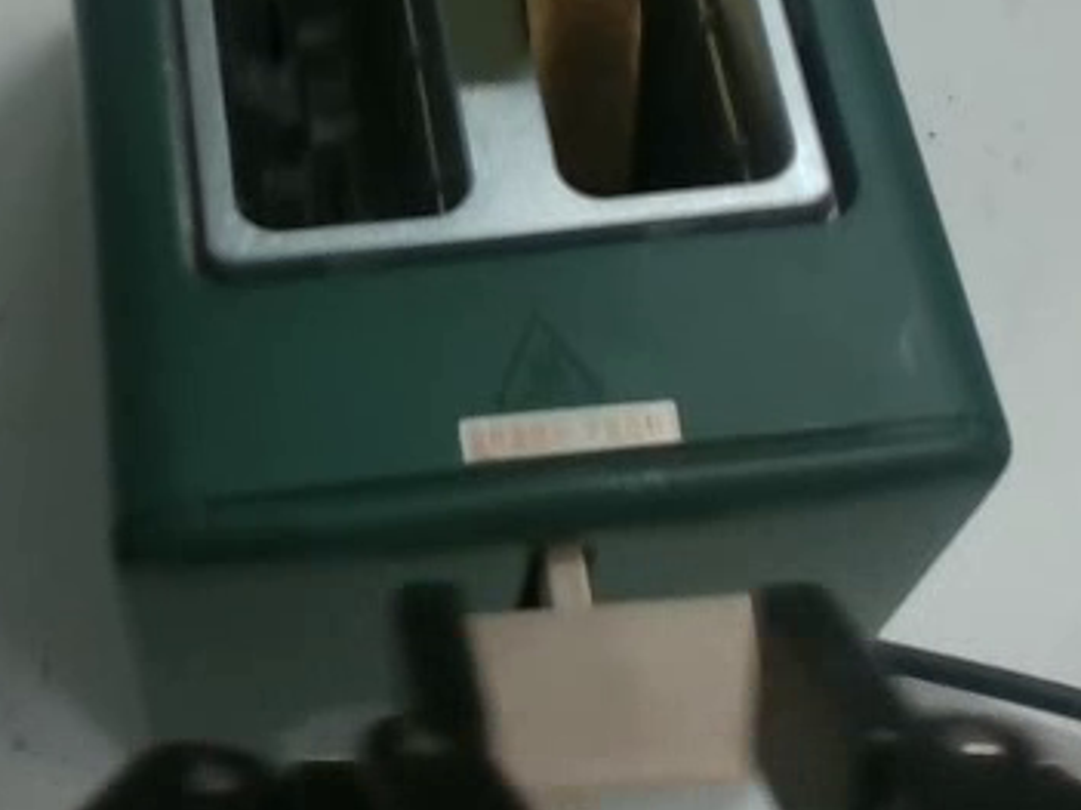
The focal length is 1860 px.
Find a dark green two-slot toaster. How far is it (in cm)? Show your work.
Location: (552, 438)
Edge pixels: (95, 181), (905, 117)
Apparent size = sqrt((905 - 95)^2 + (181 - 117)^2) = 813 px
Actual size: about 12.1 cm
Distance from the camera = focal length * actual size / apparent size = 1860 * 12.1 / 813 = 27.7 cm
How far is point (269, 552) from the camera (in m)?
0.253
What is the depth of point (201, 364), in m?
0.259
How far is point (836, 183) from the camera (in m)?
0.277
